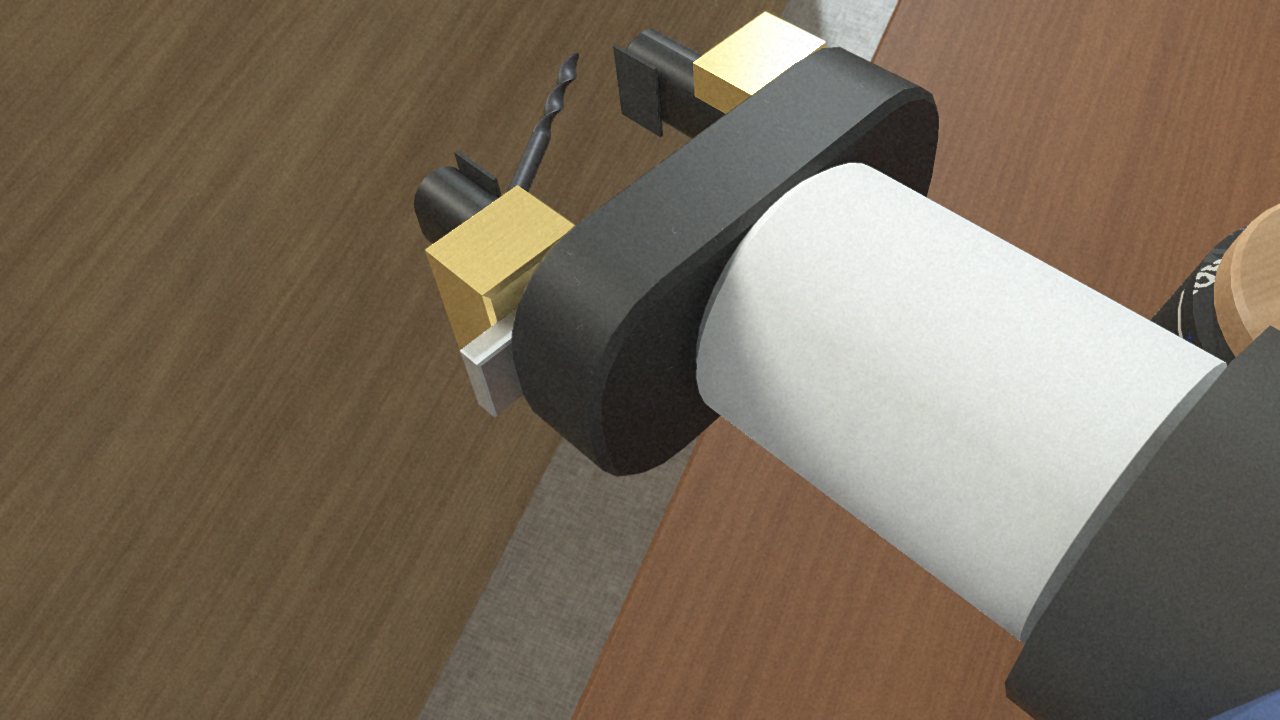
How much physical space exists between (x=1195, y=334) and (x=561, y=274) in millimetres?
252

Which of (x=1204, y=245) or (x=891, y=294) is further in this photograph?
(x=1204, y=245)

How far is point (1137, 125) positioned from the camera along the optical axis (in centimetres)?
50.8

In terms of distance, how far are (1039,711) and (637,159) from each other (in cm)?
105.1

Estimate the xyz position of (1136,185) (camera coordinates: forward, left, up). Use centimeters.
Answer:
(49.3, -22.3, 7.8)

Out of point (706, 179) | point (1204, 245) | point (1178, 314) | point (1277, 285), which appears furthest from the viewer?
point (1204, 245)

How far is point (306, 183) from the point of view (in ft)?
1.850

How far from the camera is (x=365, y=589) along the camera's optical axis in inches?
34.77

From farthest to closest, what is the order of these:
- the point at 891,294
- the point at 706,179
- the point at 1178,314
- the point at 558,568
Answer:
the point at 558,568
the point at 1178,314
the point at 706,179
the point at 891,294

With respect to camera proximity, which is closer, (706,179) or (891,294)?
(891,294)

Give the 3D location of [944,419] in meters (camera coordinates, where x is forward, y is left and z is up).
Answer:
(0.173, -0.048, -0.009)

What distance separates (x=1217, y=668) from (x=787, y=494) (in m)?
0.282

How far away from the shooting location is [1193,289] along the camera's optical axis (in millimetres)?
362

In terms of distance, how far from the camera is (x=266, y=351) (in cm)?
59.0

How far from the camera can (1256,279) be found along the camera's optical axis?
34.0 cm

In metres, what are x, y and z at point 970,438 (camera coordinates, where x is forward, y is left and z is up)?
(0.170, -0.051, -0.012)

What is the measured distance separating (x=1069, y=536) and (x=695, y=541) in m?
0.261

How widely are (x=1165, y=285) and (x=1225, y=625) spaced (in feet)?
1.198

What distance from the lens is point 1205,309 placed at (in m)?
0.355

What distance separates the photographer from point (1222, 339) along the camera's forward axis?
1.143 ft

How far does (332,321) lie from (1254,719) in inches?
22.78

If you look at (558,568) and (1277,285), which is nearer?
(1277,285)

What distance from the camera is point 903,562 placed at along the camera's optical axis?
1.354 ft
